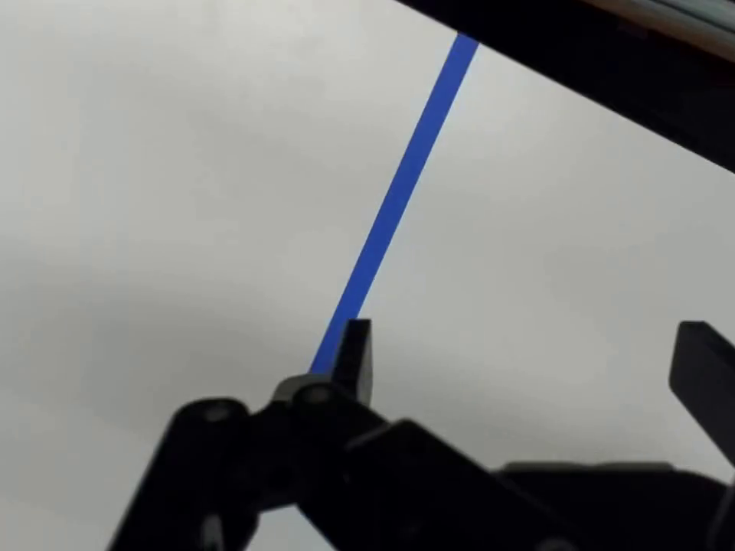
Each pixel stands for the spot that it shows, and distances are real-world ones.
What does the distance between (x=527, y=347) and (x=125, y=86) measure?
0.47 m

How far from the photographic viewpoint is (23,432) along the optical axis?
599mm

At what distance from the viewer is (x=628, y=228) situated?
575mm

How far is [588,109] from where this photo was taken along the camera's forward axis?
547 millimetres

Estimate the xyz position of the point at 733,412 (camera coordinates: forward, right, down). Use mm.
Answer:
(123, 85, 32)

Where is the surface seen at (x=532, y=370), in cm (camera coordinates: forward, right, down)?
(60.6, 18.2, 10.4)

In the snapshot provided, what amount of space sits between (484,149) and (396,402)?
0.28 metres

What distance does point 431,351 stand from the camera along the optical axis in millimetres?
597

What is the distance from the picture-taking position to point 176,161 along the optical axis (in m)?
0.55

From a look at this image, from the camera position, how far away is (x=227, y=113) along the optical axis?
53.9cm

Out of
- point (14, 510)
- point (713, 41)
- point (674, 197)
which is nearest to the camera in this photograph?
point (713, 41)

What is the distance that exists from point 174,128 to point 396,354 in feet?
1.02

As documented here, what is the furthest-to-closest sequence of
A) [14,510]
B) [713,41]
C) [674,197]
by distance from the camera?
[14,510] > [674,197] > [713,41]

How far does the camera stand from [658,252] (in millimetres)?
582

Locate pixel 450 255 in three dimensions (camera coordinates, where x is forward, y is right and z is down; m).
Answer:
(0.576, 0.086, -0.020)

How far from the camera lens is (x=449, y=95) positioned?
21.33 inches

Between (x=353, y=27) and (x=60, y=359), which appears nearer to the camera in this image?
(x=353, y=27)

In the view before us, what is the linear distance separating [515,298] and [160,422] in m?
0.39

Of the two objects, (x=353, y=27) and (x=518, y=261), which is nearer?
(x=353, y=27)

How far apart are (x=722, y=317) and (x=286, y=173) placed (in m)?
0.50

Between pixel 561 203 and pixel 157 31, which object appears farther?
pixel 561 203

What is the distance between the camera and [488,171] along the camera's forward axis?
559 millimetres

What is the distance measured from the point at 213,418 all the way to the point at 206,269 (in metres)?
0.48
